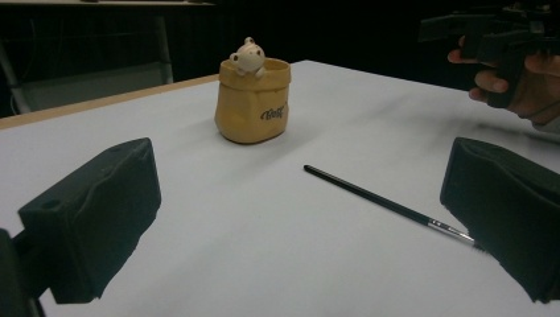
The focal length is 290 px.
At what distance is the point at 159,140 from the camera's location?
31.6 cm

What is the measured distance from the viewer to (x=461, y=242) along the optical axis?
0.666 feet

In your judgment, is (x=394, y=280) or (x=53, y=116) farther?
(x=53, y=116)

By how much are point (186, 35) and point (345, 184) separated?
2327 mm

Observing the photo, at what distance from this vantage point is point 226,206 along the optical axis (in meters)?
0.224

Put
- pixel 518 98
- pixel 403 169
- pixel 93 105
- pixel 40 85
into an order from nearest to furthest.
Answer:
1. pixel 403 169
2. pixel 518 98
3. pixel 93 105
4. pixel 40 85

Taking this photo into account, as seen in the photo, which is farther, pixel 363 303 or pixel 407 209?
pixel 407 209

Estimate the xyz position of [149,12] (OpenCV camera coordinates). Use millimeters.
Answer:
(-508, -571, 1111)

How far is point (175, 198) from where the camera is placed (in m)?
0.229

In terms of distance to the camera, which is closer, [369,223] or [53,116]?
[369,223]

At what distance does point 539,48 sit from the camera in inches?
10.27

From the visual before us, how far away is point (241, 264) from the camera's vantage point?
0.579 ft

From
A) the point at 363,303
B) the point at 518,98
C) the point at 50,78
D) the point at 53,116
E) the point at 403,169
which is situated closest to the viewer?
the point at 363,303

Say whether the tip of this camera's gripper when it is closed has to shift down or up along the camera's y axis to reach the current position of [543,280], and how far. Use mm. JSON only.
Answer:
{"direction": "down", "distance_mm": 22}

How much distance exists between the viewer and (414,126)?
0.389 m

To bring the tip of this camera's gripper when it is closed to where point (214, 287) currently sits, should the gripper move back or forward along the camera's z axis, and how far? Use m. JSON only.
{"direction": "forward", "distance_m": 0.050}

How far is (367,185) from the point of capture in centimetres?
25.9

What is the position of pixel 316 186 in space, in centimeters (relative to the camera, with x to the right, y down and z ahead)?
(3.2, 2.5, 25.4)

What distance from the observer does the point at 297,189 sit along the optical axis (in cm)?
24.8

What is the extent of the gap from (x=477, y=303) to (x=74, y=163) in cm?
33.1

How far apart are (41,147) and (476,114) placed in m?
0.572

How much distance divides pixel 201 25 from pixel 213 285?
2459 millimetres

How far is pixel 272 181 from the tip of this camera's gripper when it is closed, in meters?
0.148

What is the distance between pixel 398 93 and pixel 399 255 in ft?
1.322

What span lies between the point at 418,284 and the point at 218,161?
19.4 centimetres

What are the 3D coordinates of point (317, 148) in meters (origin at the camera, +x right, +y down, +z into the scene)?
(0.041, -0.011, 0.318)

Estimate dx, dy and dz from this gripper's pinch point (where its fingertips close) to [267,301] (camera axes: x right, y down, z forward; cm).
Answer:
(-1.7, 7.6, 4.4)
